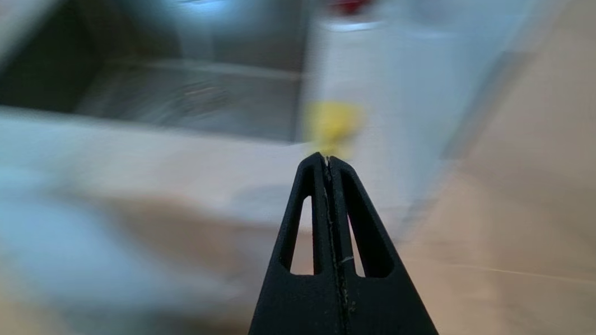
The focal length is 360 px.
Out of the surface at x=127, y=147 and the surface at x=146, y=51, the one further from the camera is the surface at x=146, y=51.
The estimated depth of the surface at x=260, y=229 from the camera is 44 cm.
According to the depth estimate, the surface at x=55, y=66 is 68 cm from the camera.
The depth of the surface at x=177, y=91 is 84 cm.
